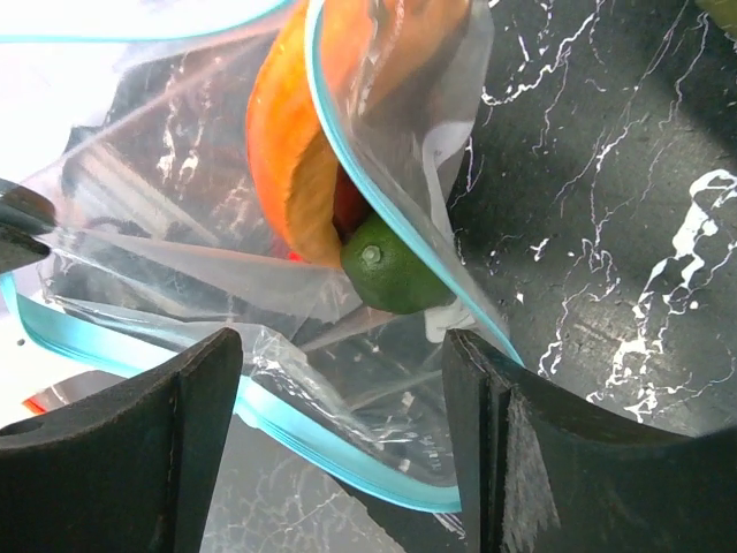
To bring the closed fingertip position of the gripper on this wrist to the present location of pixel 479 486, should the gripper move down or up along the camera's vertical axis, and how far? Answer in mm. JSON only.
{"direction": "down", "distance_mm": 23}

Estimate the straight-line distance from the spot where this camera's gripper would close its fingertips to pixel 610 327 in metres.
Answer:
0.220

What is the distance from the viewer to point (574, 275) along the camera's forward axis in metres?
0.312

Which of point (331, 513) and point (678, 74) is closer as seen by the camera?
point (678, 74)

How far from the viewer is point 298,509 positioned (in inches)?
18.40

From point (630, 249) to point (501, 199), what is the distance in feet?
0.278

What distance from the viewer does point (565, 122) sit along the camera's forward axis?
0.307 m

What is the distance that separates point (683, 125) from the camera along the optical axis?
0.274 metres

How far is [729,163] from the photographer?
0.264 meters

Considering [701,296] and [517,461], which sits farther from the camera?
[701,296]

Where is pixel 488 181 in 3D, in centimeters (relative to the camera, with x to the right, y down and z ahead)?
(8.1, -6.4, 33.7)

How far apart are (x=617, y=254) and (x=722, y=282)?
0.055 meters

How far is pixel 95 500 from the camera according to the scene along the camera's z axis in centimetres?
6.4

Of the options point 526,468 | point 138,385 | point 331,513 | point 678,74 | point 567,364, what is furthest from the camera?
point 331,513

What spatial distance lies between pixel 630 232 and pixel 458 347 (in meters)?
0.220

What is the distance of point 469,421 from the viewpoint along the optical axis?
0.107 m

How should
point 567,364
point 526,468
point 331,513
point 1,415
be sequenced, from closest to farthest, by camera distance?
1. point 526,468
2. point 567,364
3. point 1,415
4. point 331,513

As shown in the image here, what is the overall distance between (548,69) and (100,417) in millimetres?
316

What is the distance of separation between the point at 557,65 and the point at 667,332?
0.173 meters

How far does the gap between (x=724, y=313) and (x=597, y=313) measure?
6.5 centimetres

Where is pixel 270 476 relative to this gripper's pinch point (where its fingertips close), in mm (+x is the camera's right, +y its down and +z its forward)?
(-88, 176, 335)

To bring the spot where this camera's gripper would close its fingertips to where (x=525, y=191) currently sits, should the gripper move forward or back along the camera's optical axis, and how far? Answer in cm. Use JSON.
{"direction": "forward", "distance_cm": 17.5}

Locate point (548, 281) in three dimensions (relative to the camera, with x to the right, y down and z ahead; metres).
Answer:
(0.116, 0.003, 0.322)

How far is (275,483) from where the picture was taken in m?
0.481

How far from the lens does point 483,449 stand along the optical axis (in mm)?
96

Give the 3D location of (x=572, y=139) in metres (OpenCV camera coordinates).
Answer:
(0.125, -0.084, 0.306)

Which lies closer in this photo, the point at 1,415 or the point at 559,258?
the point at 559,258
